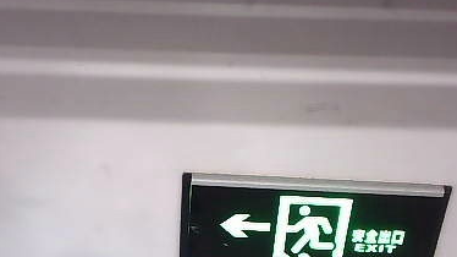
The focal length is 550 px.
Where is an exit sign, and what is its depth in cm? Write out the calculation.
Position in the image: (364, 231)
Edge pixels: (181, 223), (439, 234)
Apparent span = sqrt((439 - 181)^2 + (234 - 223)^2) = 258 px
Real span ≈ 39.0 cm
Distance = focal length * real span / apparent span = 550 * 39.0 / 258 = 83.1 cm
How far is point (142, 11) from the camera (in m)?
0.697
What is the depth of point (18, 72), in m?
0.733
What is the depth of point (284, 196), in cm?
81.0
